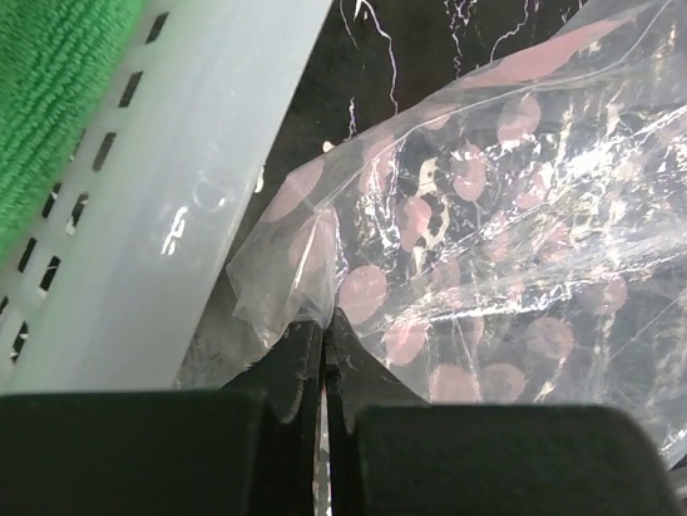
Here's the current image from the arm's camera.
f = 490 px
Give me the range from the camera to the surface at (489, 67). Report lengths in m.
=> That's 0.24 metres.
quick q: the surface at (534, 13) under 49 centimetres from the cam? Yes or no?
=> yes
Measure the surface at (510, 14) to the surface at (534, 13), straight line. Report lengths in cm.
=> Roughly 2 centimetres in a straight line.
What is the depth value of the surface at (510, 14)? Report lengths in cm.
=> The depth is 24 centimetres.
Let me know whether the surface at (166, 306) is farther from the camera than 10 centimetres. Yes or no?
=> no
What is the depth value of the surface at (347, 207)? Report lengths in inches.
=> It's roughly 8 inches from the lens.
